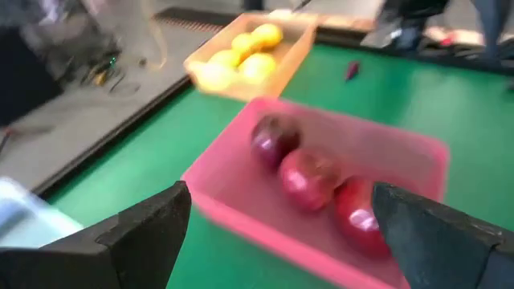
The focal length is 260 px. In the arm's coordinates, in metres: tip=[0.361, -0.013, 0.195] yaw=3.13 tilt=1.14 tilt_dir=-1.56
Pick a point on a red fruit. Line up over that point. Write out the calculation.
Red fruit: pixel (357, 223)
Where the gripper would land: below the image
Error right in the image ≈ 0.075 m
Error up in the image ≈ 0.061 m
Image right, in the arm's axes = (cos(yaw), sin(yaw)) = (cos(3.13), sin(3.13)) = (-1.000, 0.012)
Image up, in the arm's axes = (-sin(yaw), cos(yaw)) = (-0.012, -1.000)
Move = error right · image right + error up · image up = 0.075 · (-1.000, 0.012) + 0.061 · (-0.012, -1.000) = (-0.076, -0.060) m
Goal = tip + move = (0.361, -0.013) + (-0.076, -0.060) = (0.285, -0.073) m
Length of the move = √((-0.076)² + (-0.060)²) = 0.097 m
Lined up to begin with (within 0.02 m)? 0.097 ≥ 0.02, so no
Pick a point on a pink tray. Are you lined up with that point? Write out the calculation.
Pink tray: pixel (388, 153)
Where the gripper would land: below the image
Error right in the image ≈ 0.147 m
Error up in the image ≈ 0.169 m
Image right, in the arm's axes = (cos(yaw), sin(yaw)) = (cos(3.13), sin(3.13)) = (-1.000, 0.012)
Image up, in the arm's axes = (-sin(yaw), cos(yaw)) = (-0.012, -1.000)
Move = error right · image right + error up · image up = 0.147 · (-1.000, 0.012) + 0.169 · (-0.012, -1.000) = (-0.149, -0.167) m
Goal = tip + move = (0.361, -0.013) + (-0.149, -0.167) = (0.212, -0.180) m
Length of the move = √((-0.149)² + (-0.167)²) = 0.224 m
Lined up (within 0.02 m)? 0.224 ≥ 0.02, so no
